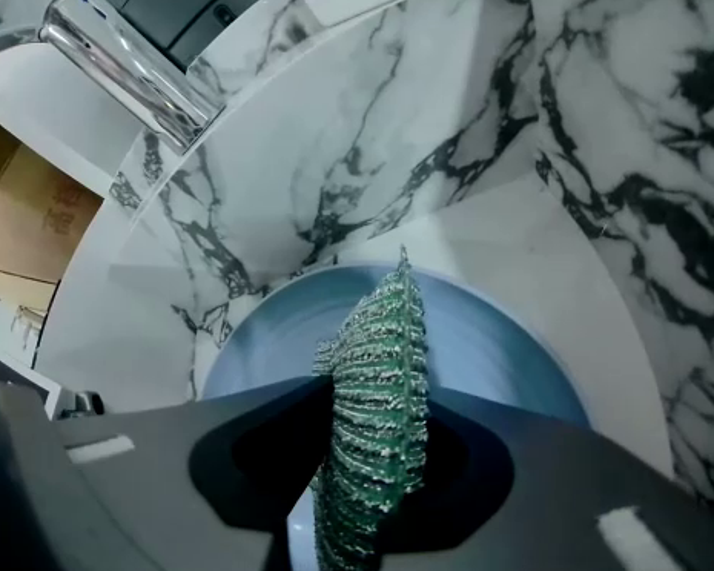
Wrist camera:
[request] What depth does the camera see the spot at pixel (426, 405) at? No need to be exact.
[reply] 0.08 metres
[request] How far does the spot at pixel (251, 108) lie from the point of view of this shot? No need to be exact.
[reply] 0.08 metres
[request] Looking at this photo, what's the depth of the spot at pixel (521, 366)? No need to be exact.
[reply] 0.09 metres
